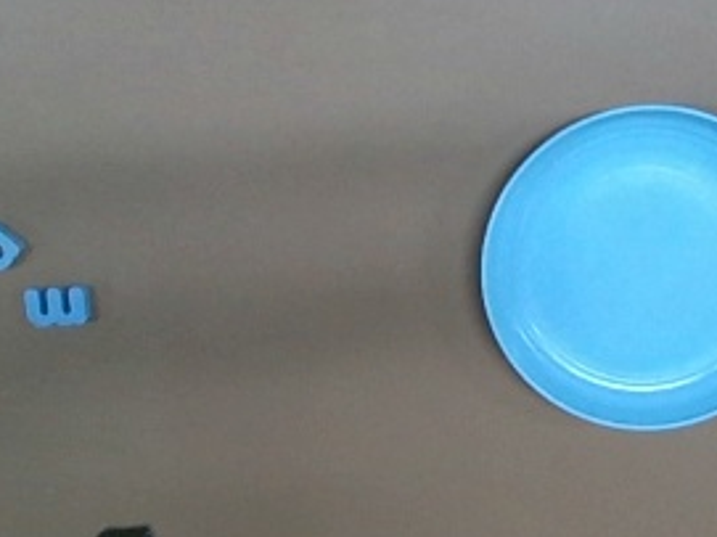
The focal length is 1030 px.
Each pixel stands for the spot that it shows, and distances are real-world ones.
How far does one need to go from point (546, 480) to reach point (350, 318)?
16.1cm

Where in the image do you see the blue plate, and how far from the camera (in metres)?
[649, 265], 0.603 metres

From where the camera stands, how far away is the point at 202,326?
66.0cm

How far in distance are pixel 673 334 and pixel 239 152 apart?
284 mm

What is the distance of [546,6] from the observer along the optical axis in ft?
1.893

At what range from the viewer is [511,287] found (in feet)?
2.002

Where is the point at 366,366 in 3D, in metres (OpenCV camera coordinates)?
(0.007, 0.060, 0.651)

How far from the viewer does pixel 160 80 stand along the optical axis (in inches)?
24.59

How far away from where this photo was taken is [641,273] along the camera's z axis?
605 mm

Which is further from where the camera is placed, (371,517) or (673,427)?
(371,517)

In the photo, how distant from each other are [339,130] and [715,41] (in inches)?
9.00

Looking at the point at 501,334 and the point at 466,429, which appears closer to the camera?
the point at 501,334

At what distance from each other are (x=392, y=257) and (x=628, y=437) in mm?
186

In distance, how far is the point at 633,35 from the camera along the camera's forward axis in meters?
0.573

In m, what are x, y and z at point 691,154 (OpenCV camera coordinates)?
(0.196, -0.066, 0.579)

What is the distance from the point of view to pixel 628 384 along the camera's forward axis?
24.32 inches

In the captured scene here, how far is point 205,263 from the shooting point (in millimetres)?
649
